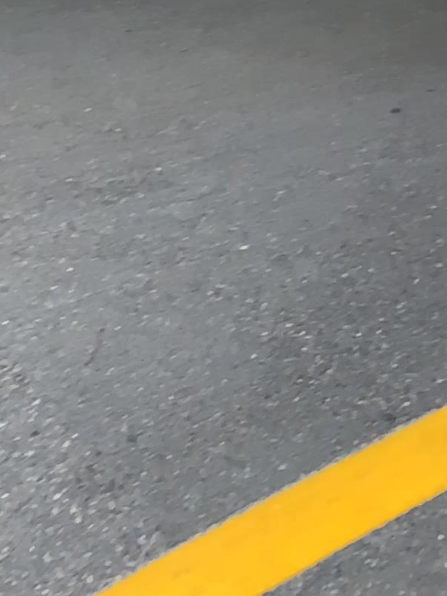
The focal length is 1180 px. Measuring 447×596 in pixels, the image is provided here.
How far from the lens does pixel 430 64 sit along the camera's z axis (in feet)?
11.6

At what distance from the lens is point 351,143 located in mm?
3047

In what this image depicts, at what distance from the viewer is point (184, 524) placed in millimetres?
1844

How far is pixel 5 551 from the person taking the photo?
1.79 meters

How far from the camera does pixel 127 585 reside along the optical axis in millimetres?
1731

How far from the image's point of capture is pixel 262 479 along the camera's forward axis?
1.93 m

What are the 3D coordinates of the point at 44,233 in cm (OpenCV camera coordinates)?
(-40, -14, 263)

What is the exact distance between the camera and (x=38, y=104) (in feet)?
10.7

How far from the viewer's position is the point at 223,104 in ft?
10.7

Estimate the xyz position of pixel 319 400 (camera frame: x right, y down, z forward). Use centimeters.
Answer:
(17, 18, 211)

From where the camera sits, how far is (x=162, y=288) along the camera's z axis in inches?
95.7
